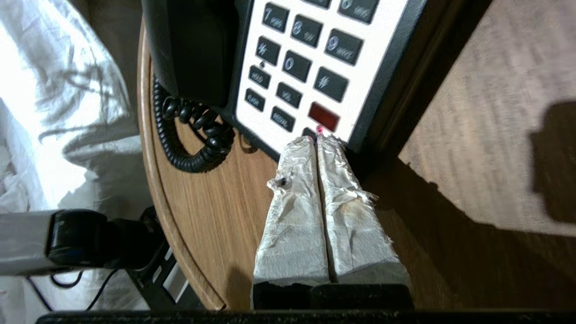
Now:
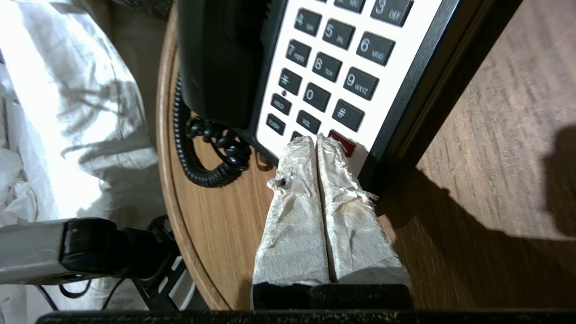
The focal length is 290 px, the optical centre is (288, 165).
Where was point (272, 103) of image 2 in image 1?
[249, 77]
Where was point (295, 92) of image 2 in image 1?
[273, 65]
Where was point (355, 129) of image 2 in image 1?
[338, 100]
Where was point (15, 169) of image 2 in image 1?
[4, 162]
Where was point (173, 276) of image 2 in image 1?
[166, 267]
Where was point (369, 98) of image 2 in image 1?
[352, 63]
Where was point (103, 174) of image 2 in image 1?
[90, 164]
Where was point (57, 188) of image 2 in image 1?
[45, 180]
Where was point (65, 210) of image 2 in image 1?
[55, 202]
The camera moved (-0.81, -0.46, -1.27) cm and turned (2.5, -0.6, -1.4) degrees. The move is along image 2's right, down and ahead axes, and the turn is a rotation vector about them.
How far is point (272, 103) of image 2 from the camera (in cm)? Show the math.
Same point in image 1: (249, 77)
Lens distortion: small
Without the rotation = (249, 77) rotated by (-2.5, 0.6, 1.4) degrees = (255, 90)
Shift in x = 255 - 272 = -17 px
Pixels from centre = 255 - 288 = -33 px
Depth = (focal length * move right - pixels from centre * move ahead) / shift = (290 * (-0.81) - (-33) * (-1.27)) / (-17) = (-234.9 - 41.91) / (-17) = -276.81 / (-17) = 16.3 cm
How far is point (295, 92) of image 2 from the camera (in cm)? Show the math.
Same point in image 1: (273, 65)
Lens distortion: small
Without the rotation = (273, 65) rotated by (-2.5, 0.6, 1.4) degrees = (278, 79)
Shift in x = 278 - 295 = -17 px
Pixels from centre = 278 - 288 = -10 px
Depth = (focal length * move right - pixels from centre * move ahead) / shift = (290 * (-0.81) - (-10) * (-1.27)) / (-17) = (-234.9 - 12.7) / (-17) = -247.6 / (-17) = 14.6 cm
